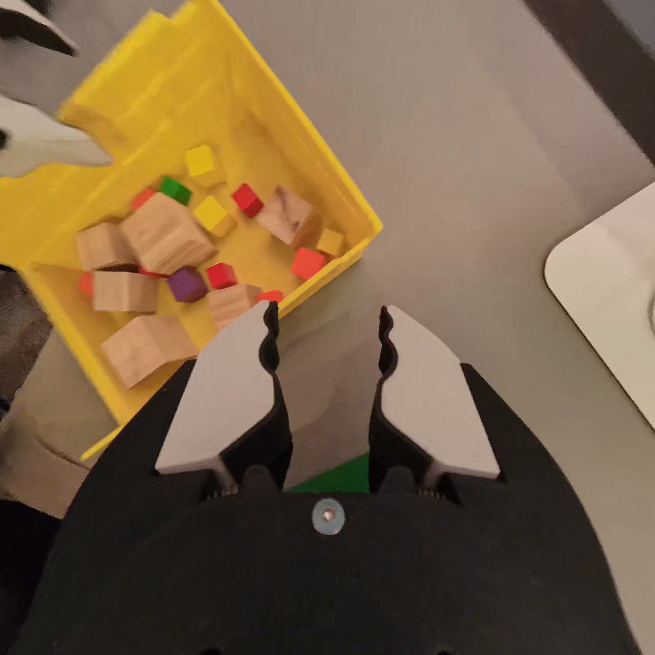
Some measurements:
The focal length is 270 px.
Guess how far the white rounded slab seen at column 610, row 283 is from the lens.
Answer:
9.3 in
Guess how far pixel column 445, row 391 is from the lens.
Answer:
3.2 in
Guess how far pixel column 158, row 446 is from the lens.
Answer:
2.5 in
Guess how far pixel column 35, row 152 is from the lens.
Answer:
6.4 in
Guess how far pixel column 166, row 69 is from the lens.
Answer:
8.3 in
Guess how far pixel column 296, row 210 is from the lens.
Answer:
9.5 in
